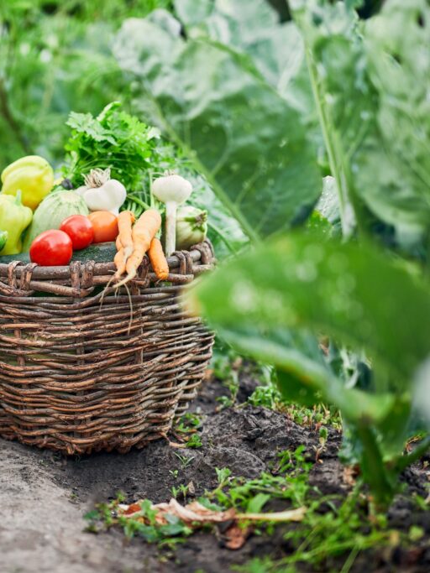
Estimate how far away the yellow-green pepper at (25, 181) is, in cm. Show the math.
Edges: (1, 182), (54, 182)
Actual size ≈ 6.8 cm
Apparent size = 54 − 1 = 53 px
Focal length ≈ 1980 px
Distance from the camera = focal length × actual size ÷ apparent size = 1980 × 6.8 ÷ 53 = 254.0 cm
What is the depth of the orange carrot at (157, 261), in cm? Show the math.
Edges: (152, 239), (165, 280)
Actual size ≈ 5.1 cm
Apparent size = √((165 − 152)² + (280 − 239)²) = 43 px
Distance from the camera = focal length × actual size ÷ apparent size = 1980 × 5.1 ÷ 43 = 234.8 cm
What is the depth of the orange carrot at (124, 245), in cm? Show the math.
Edges: (124, 210), (119, 278)
Actual size ≈ 8.1 cm
Apparent size = √((124 − 119)² + (278 − 210)²) = 68 px
Distance from the camera = focal length × actual size ÷ apparent size = 1980 × 8.1 ÷ 68 = 235.9 cm
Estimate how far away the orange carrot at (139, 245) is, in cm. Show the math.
Edges: (158, 210), (120, 282)
Actual size ≈ 9.7 cm
Apparent size = √((158 − 120)² + (282 − 210)²) = 81 px
Distance from the camera = focal length × actual size ÷ apparent size = 1980 × 9.7 ÷ 81 = 237.1 cm
